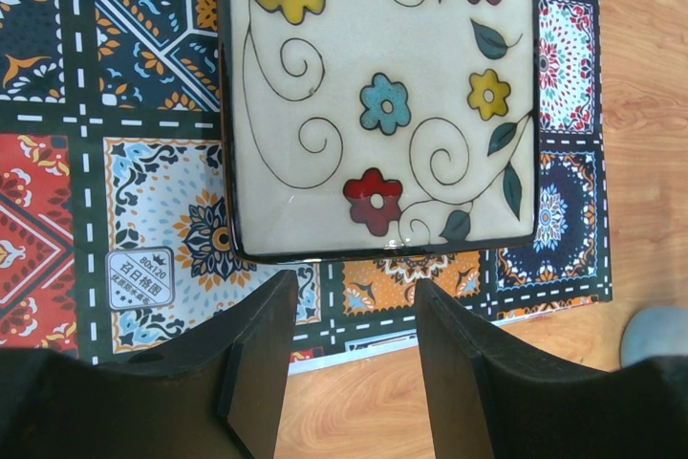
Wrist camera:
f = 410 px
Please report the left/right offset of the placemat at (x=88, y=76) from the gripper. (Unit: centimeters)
left 12.4
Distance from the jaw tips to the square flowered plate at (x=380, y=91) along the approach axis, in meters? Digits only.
0.139
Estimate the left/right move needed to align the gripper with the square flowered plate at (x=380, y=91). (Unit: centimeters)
right 1.3
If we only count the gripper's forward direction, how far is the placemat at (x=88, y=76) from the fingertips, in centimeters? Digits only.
9.2
